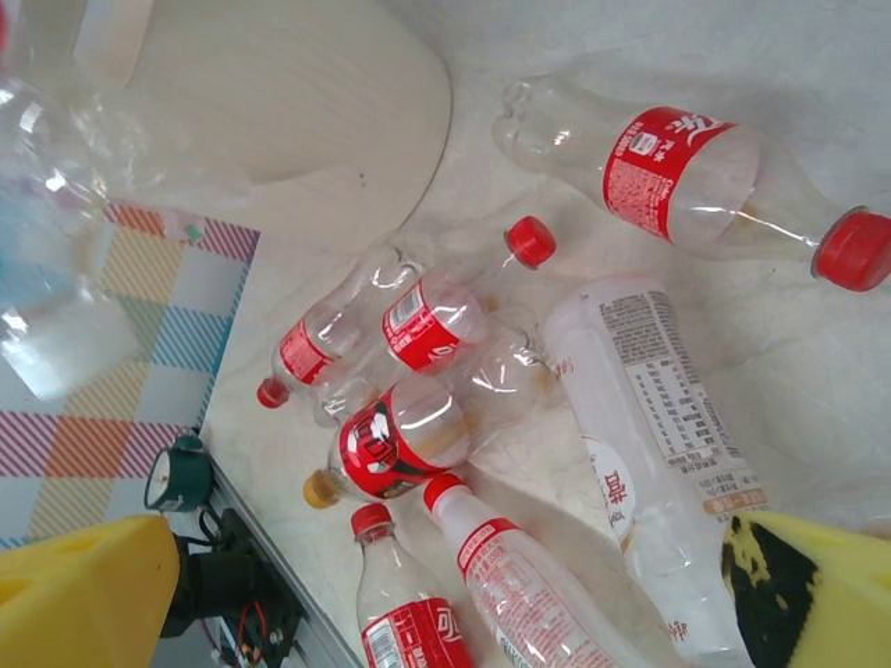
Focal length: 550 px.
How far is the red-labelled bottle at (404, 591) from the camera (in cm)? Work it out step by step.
Physical size ≈ 5.6 cm
Opposite edges: (357, 611), (435, 579)
Size in the image = √((435 - 357)² + (611 - 579)²) = 84 px
Distance = focal length · physical size / size in the image = 550 · 5.6 / 84 = 36.7 cm
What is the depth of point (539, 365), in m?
0.311
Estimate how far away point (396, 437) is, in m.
0.352
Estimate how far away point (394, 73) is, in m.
0.428
